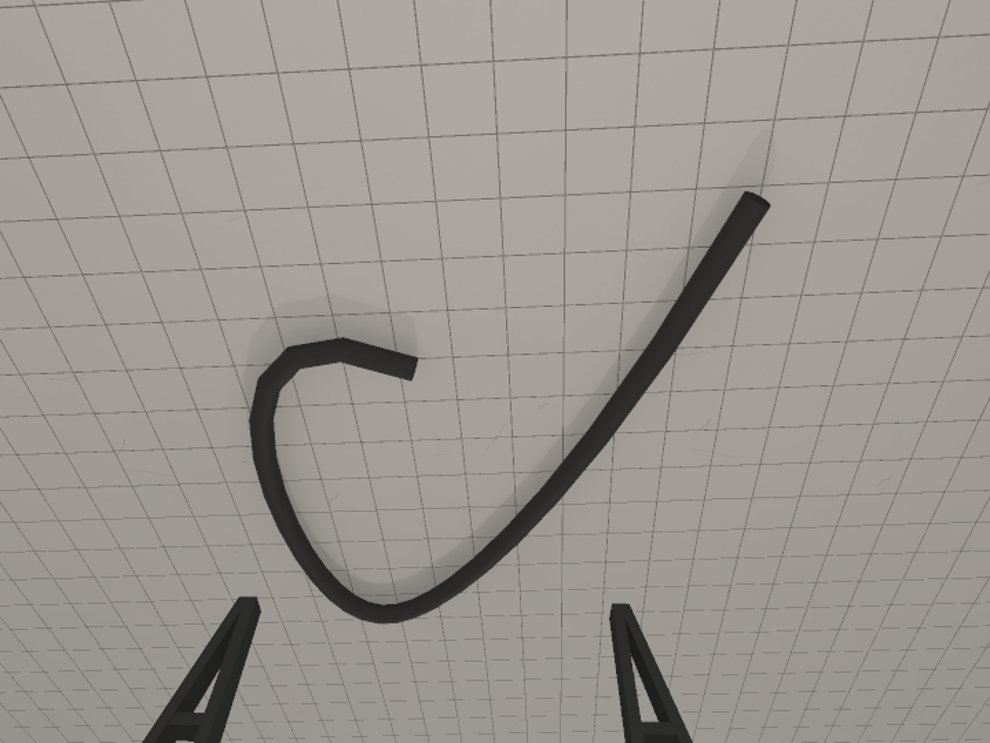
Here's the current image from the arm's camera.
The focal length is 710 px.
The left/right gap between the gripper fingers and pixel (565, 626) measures 0.035 metres to the right.
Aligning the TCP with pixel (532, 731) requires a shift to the right.
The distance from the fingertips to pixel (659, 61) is 0.113 metres.
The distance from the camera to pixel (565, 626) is 0.263 metres.
